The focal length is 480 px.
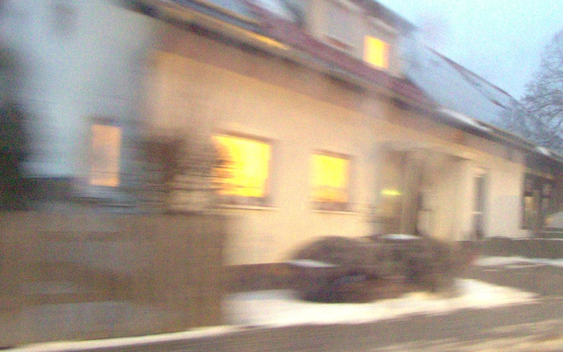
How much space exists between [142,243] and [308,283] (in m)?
2.46

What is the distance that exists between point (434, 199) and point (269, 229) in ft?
19.0

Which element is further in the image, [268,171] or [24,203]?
[268,171]

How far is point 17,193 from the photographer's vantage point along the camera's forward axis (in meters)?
5.57

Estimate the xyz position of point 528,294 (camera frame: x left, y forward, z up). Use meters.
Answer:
(-4.20, 7.46, -1.92)

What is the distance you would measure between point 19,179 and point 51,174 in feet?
13.9

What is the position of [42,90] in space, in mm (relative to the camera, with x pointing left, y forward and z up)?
(4674, 10416, 1605)

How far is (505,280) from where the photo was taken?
8327mm

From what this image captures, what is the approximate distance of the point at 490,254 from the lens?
13.2 metres

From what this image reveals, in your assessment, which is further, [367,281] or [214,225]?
[367,281]

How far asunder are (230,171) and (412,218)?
297 inches

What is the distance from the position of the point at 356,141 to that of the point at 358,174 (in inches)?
26.9

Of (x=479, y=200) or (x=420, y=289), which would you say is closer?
(x=420, y=289)

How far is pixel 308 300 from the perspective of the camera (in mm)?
6569

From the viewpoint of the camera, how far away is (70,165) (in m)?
9.07

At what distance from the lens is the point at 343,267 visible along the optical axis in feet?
22.2

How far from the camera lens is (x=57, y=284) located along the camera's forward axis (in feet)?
15.5

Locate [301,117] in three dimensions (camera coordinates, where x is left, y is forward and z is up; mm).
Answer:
(-409, 9218, 1061)

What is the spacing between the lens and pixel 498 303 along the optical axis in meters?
6.91

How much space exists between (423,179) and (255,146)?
5545 millimetres

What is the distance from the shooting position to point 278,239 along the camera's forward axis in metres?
8.79

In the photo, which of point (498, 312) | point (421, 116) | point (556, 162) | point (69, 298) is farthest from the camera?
point (556, 162)

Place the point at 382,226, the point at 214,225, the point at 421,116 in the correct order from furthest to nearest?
the point at 421,116
the point at 382,226
the point at 214,225
